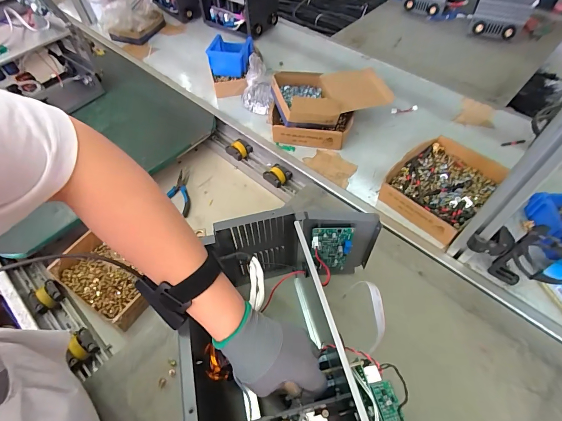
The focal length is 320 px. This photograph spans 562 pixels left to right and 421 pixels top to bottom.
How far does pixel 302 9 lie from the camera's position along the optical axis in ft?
4.575

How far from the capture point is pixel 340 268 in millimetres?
605

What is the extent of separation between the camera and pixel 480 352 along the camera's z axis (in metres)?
0.551

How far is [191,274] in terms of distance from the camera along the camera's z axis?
0.999ft

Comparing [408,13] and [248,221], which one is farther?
[408,13]

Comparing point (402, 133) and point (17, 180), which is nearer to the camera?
point (17, 180)

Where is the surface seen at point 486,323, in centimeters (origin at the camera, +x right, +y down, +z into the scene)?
(36.2, 20.0, 57.5)

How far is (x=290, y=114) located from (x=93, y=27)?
1.037 metres

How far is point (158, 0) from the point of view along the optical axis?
1267 millimetres

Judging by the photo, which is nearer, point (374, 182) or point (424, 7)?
point (374, 182)

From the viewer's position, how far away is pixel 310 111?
78.0 centimetres

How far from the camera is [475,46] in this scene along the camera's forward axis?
3.558ft

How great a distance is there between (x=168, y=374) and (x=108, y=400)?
103 millimetres

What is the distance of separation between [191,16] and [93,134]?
1.158m

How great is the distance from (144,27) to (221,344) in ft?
4.068

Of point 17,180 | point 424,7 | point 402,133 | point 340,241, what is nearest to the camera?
point 17,180

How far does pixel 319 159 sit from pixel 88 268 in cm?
60.1

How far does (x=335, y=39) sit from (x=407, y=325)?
995mm

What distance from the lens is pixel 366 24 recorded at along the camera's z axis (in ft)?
3.991

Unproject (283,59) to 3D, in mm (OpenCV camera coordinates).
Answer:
(7, -517, 1120)

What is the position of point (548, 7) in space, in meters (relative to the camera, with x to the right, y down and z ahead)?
(0.990, -0.750, 1.244)

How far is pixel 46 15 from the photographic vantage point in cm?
83.2

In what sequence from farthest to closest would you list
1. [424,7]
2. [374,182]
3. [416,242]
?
[424,7], [374,182], [416,242]
